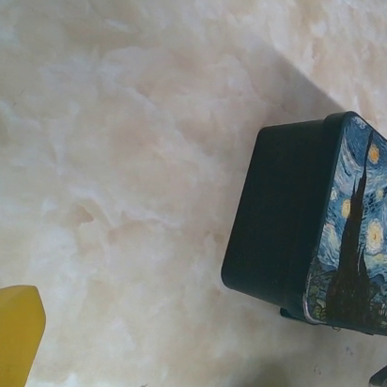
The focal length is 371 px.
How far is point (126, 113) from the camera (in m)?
0.212
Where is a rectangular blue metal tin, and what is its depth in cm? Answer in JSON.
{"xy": [379, 216], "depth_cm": 24.9}
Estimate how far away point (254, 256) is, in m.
0.237
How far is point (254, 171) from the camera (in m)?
0.268
